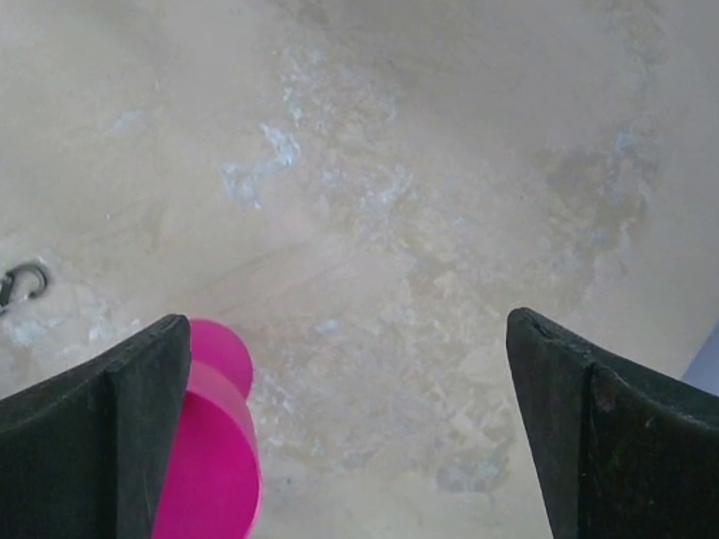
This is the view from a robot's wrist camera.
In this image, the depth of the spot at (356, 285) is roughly 15 inches.
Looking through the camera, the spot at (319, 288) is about 15 inches away.
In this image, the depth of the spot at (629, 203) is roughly 17 inches.
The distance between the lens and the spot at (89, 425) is 4 inches.
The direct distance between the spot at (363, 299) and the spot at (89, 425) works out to 12 inches.
